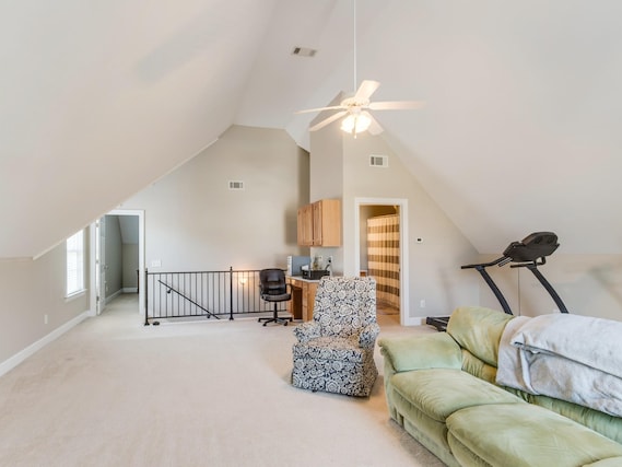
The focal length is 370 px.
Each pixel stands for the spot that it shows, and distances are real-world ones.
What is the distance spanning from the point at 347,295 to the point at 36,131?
301cm

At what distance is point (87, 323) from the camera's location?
667 cm

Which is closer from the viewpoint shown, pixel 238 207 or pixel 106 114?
pixel 106 114

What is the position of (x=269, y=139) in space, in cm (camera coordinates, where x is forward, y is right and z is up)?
(843, -95, 214)

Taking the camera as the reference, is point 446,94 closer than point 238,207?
Yes

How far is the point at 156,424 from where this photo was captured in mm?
2804

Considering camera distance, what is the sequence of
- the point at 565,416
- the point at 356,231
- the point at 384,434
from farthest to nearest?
the point at 356,231
the point at 384,434
the point at 565,416

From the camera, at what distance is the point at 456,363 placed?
285 centimetres

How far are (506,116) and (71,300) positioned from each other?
7093 mm

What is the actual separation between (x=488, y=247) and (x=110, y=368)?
230 inches

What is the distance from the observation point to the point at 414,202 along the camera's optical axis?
639cm

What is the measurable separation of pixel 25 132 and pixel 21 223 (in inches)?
64.1

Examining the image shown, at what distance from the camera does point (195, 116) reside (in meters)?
5.16

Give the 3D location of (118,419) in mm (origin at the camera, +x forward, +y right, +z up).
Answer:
(2905, -1509, -1459)

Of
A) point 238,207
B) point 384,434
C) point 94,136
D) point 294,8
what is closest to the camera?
point 384,434

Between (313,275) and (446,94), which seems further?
(313,275)

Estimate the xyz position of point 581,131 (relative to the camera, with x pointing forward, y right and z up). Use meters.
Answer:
(3.54, 2.60, 0.98)

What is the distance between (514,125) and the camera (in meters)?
4.04

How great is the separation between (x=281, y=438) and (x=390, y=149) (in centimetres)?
493

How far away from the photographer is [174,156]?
6.33 meters

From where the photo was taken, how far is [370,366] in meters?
3.41

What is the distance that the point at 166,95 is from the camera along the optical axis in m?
3.68

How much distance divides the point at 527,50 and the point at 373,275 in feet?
22.1
